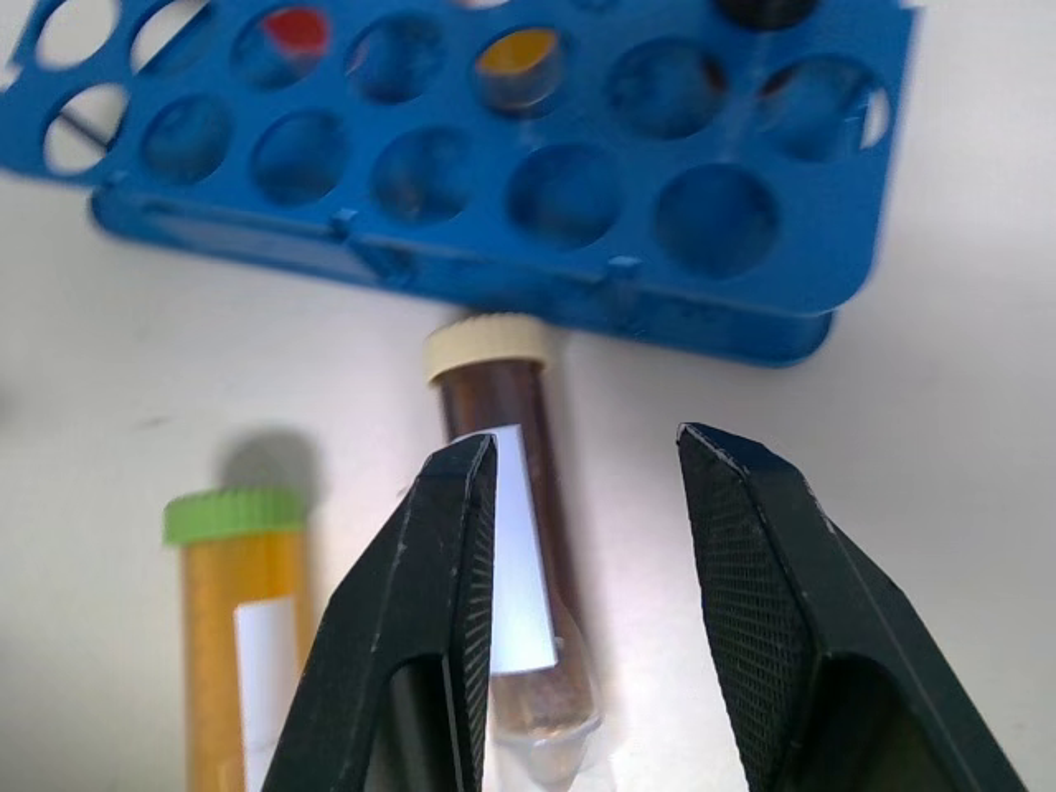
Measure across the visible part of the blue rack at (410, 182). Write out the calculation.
Real size ≈ 20.7 cm
Opposite edges: (66, 182), (885, 182)
Apparent size = 885 − 66 = 819 px
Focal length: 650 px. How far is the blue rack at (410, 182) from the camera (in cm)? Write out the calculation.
Depth = focal length × real size / apparent size = 650 × 20.7 / 819 = 16.4 cm
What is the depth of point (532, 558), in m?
0.155
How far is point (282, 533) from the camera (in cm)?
17.4
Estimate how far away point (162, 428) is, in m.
0.206
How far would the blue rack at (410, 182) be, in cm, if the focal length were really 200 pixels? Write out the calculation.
Depth = focal length × real size / apparent size = 200 × 20.7 / 819 = 5.1 cm
